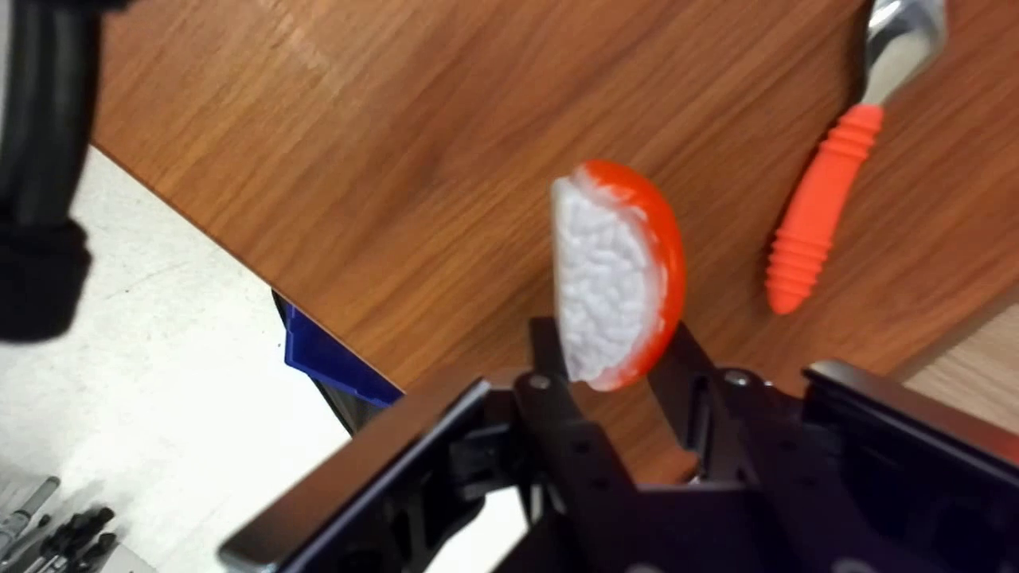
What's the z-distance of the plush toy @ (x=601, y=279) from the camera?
141 millimetres.

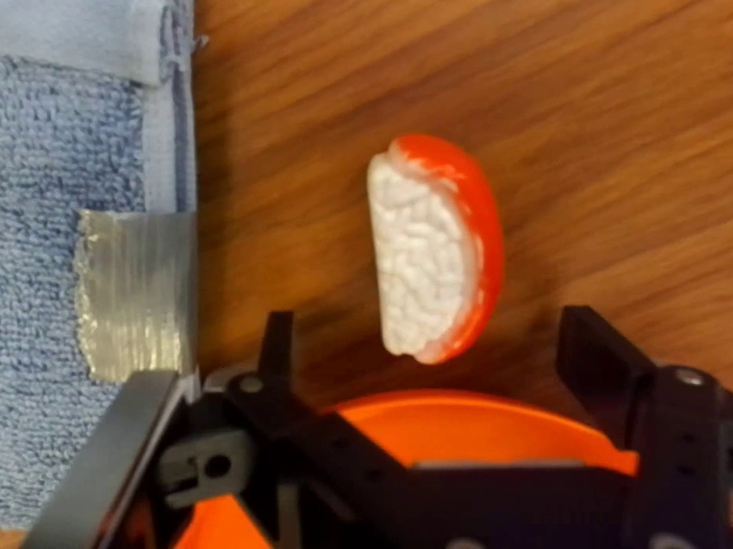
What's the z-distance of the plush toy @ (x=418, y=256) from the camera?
143 millimetres.

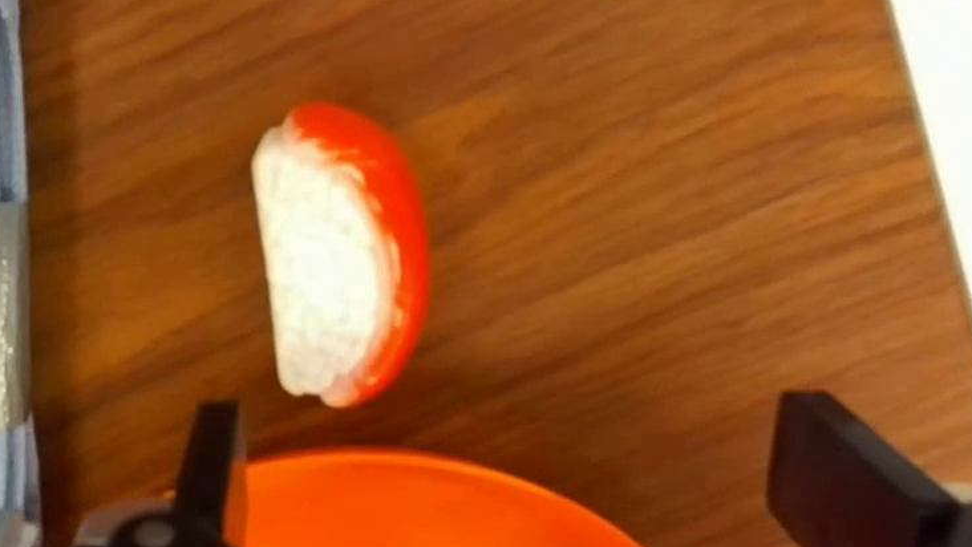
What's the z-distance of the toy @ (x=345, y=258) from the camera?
177 millimetres.

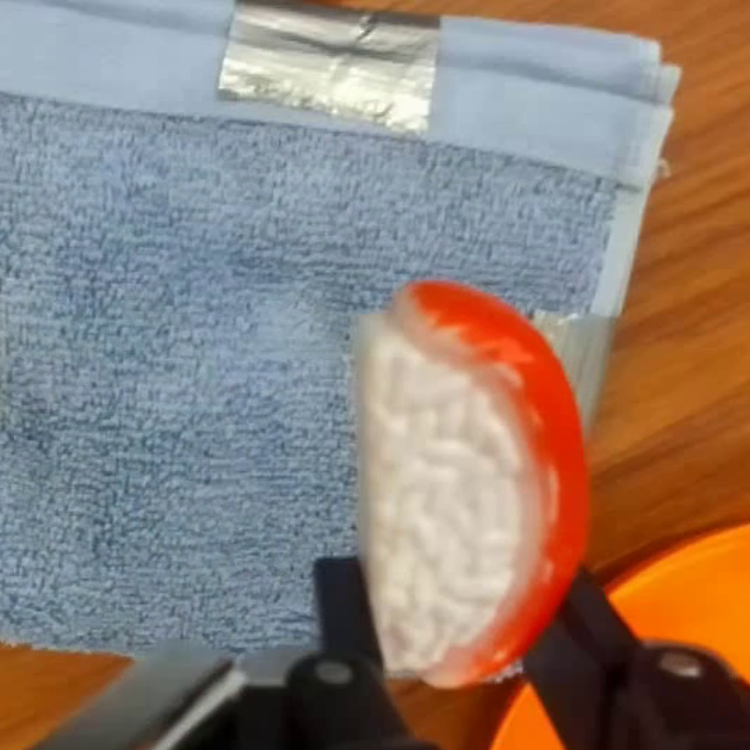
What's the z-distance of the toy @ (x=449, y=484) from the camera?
140 millimetres.

